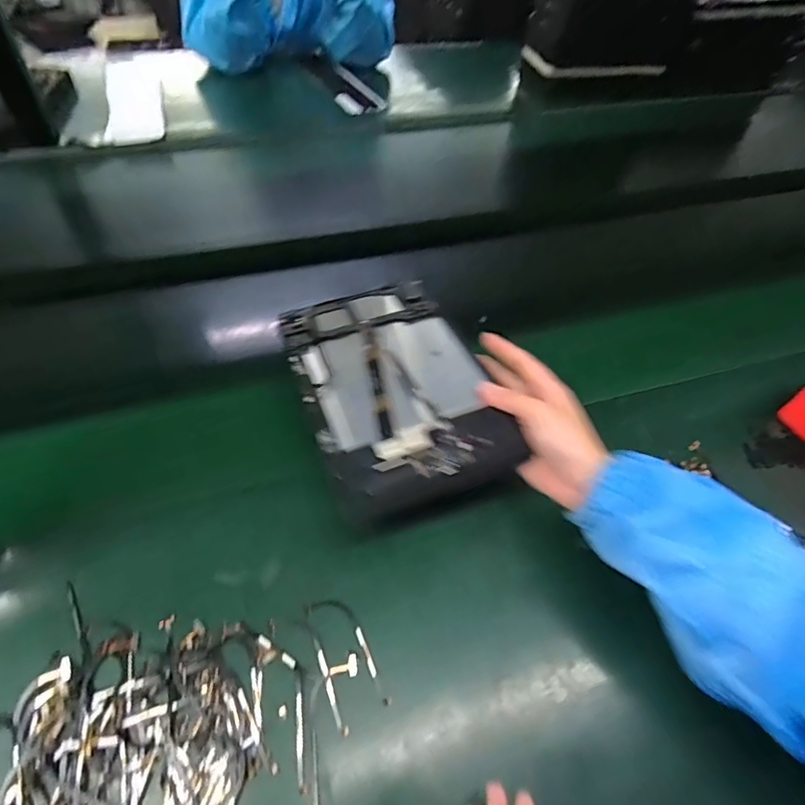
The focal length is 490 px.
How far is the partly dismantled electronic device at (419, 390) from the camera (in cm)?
42.1
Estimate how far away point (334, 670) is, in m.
0.34
